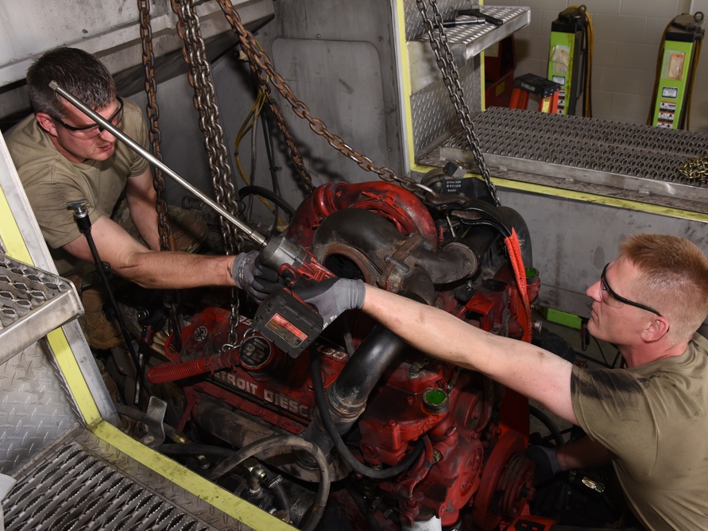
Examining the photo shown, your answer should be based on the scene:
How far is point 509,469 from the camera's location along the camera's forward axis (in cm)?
249

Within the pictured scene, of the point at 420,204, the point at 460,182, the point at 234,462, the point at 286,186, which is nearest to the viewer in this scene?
the point at 234,462

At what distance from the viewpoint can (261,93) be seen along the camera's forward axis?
370cm

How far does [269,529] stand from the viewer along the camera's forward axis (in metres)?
1.50

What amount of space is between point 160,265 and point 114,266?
10.6 inches

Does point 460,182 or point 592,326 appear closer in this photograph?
point 592,326

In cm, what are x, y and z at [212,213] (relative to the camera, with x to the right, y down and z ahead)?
(-84, -31, 379)

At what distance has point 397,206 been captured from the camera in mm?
2330

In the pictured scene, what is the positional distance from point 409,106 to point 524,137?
0.66 meters

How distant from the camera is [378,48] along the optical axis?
324cm

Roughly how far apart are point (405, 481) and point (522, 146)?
1.93m

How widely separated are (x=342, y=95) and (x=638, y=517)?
2.47m

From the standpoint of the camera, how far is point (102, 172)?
2895 millimetres

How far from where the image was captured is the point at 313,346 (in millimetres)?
2188

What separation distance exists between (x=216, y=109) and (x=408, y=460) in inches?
54.0

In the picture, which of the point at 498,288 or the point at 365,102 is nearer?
the point at 498,288

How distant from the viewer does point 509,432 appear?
8.69 ft

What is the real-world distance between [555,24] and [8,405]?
4818 mm

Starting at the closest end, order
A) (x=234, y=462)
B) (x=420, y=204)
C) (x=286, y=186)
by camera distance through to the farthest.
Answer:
(x=234, y=462) → (x=420, y=204) → (x=286, y=186)

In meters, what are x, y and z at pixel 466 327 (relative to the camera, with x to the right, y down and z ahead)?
(0.35, 0.20, 1.99)

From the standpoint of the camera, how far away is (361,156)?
2625 millimetres

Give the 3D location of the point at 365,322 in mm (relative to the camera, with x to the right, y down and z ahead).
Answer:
(46, 216, 2418)

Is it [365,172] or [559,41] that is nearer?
[365,172]
